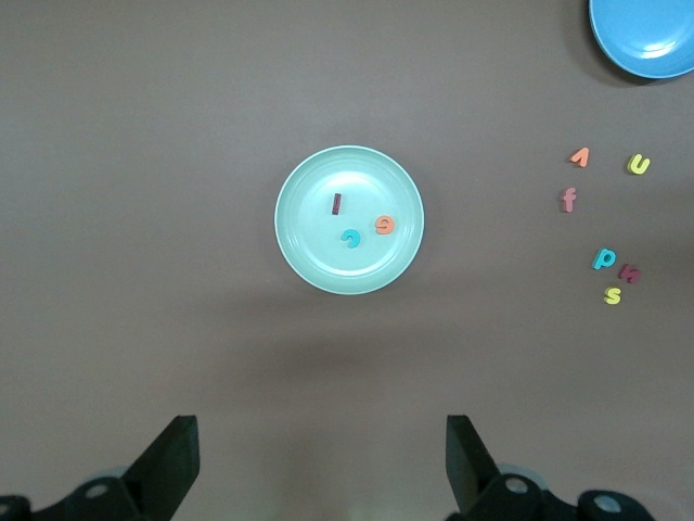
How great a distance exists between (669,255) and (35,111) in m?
0.898

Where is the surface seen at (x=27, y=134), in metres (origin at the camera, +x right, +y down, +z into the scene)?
(-0.425, -0.173, 0.548)

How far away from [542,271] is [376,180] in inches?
10.79

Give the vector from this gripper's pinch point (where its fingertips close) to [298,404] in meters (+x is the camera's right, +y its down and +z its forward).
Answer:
(-0.067, 0.145, 0.461)

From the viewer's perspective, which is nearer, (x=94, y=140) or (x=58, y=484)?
(x=94, y=140)

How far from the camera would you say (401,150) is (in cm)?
56.8

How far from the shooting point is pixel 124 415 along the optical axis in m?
0.619

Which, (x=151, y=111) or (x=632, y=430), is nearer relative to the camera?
(x=151, y=111)

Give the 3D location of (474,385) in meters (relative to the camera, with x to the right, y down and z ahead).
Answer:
(0.186, 0.181, 0.630)

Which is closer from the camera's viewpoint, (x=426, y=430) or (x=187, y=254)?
(x=187, y=254)

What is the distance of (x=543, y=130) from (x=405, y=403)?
43.5 cm

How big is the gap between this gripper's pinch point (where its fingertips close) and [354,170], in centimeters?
44.1

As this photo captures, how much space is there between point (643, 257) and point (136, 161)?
726mm

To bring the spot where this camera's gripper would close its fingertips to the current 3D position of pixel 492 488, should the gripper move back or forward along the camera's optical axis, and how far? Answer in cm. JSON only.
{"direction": "back", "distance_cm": 5.9}

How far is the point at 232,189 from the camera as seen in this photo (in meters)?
0.569

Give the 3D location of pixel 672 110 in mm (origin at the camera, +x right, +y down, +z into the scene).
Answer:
(442, -212, 571)

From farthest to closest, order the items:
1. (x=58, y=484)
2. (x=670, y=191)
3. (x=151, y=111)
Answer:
(x=58, y=484) → (x=670, y=191) → (x=151, y=111)

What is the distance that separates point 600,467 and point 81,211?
86.4 centimetres

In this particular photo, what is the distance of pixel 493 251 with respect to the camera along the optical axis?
23.47 inches

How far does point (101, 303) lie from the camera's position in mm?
590

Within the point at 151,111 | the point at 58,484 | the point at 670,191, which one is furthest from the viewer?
the point at 58,484

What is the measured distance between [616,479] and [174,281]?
0.750 meters

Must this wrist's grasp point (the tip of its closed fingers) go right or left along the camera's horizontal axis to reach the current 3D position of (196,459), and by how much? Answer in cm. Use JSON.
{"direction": "left", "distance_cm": 4.7}

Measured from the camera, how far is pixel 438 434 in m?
0.642

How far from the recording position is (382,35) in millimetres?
542

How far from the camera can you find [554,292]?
61.0 cm

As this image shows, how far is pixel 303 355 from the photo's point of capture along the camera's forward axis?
0.613m
